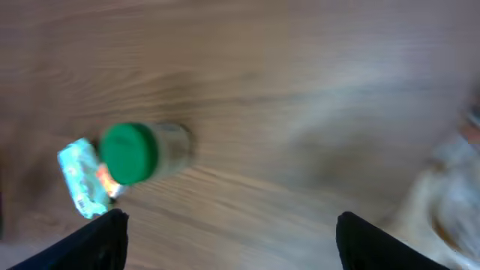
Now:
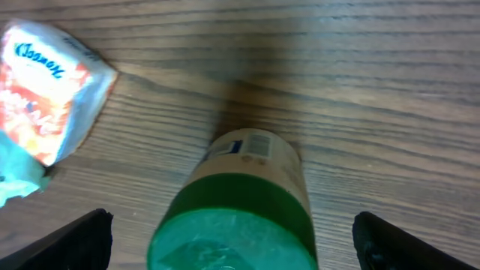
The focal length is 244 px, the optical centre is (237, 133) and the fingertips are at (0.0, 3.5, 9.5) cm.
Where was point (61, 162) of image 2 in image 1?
[118, 197]
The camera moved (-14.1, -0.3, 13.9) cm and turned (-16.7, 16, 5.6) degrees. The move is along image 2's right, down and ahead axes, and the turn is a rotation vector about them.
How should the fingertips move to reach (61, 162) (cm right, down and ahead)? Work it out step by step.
In image 1: (118, 197)
Lens distortion: small
Corrected for the turn = (118, 197) rotated by (16.7, -16, -5.6) degrees = (31, 146)
Shift in x = 31 - 61 = -30 px
Pixels from centre = 31 - 237 = -206 px
Depth = (focal length × move right - pixels from centre × move ahead) / shift = (244 × (-14.1) - (-206) × 13.9) / (-30) = (-3440.4 - (-2863.4)) / (-30) = -577 / (-30) = 19.2 cm
Right of the camera ≈ -14.0 cm
Down from the camera ≈ 2.3 cm
From the fingertips = (right, down, depth) - fingertips = (-14.0, 2.3, 19.2) - (0.0, 3.5, 9.5) = (-14.0, -1.2, 9.7) cm
Would the fingertips close on that exact spot? no
